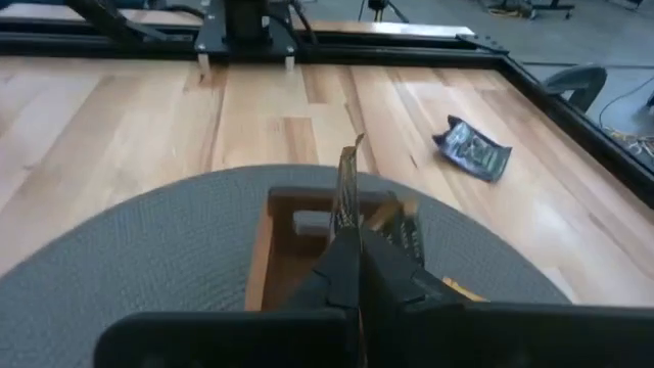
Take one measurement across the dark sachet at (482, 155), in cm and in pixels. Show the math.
True size ≈ 6.6 cm
Edges: (444, 134), (504, 168)
Apparent size = sqrt((504 - 444)^2 + (168 - 134)^2) = 69 px
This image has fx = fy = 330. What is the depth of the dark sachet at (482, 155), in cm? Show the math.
Depth = focal length * true size / apparent size = 330 * 6.6 / 69 = 31.6 cm
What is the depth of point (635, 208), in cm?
29.6
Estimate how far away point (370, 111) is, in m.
0.374
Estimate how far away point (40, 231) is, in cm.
22.1
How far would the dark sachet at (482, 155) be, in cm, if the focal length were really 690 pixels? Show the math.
Depth = focal length * true size / apparent size = 690 * 6.6 / 69 = 66.0 cm
